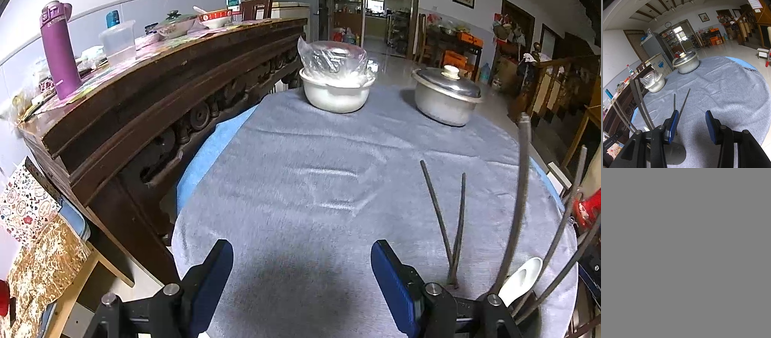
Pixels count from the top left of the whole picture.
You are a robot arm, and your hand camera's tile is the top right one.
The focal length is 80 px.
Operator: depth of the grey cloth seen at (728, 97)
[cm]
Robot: 24.9
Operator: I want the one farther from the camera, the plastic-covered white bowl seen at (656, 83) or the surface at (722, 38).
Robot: surface at (722, 38)
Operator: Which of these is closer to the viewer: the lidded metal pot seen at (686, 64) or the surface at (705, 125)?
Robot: surface at (705, 125)
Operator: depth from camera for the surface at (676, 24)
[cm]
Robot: 353.5
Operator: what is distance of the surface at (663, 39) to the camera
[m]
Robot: 3.581
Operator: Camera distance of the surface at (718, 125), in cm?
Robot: 7.5
